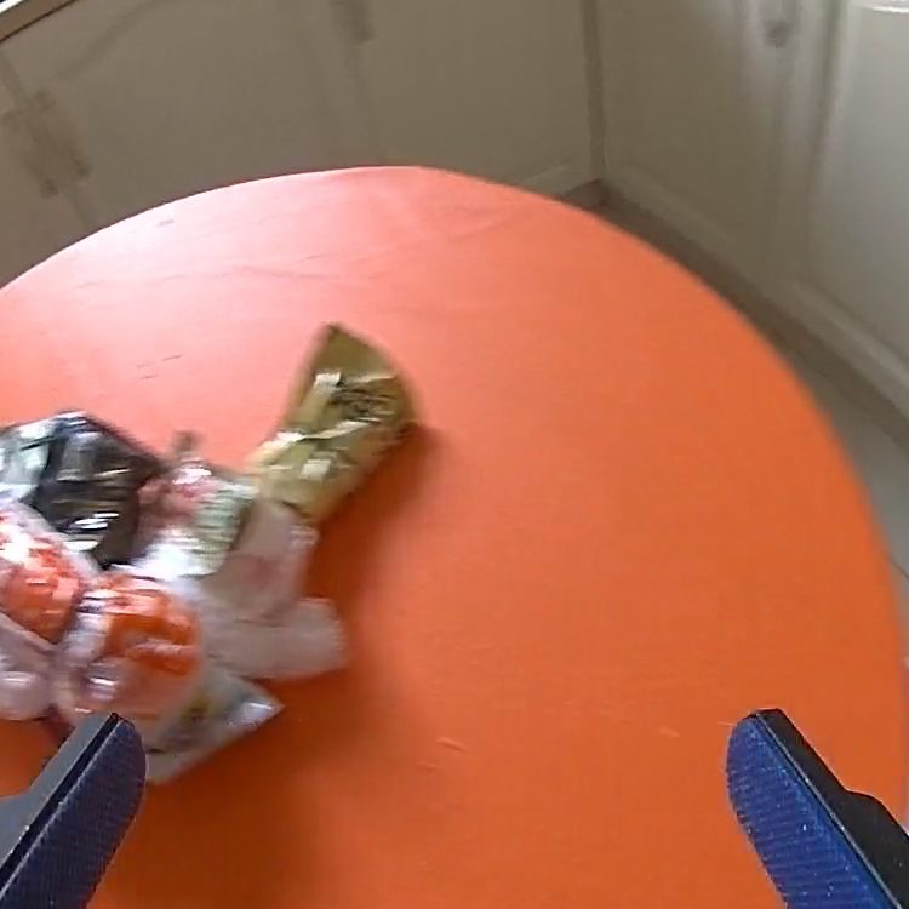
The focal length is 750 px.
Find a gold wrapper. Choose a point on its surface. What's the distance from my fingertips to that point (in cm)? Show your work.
Where the fingertips would meet: at (436, 711), depth ≈ 12.9 cm
Gold wrapper: at (348, 417), depth ≈ 25.6 cm
Forward = object depth - fingertip depth = 25.6 - 12.9 = 12.7 cm
Right of the fingertips ≈ -2.9 cm
Down from the fingertips ≈ -6.7 cm
Straight-line distance = √(forward² + right² + down²) = √(12.7² + (-2.9)² + (-6.7)²) = 14.6 cm
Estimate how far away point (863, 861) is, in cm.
6.8
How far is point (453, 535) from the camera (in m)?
0.25
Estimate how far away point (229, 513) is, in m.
0.22
